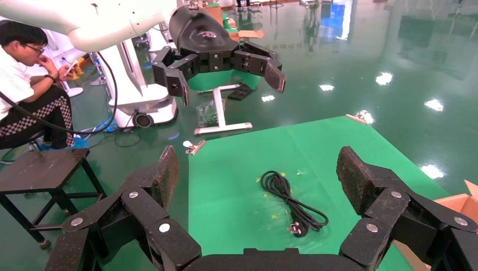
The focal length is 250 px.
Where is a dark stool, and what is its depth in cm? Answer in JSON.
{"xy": [40, 172], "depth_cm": 119.1}
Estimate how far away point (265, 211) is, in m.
0.55
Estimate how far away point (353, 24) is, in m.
4.00
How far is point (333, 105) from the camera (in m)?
2.24
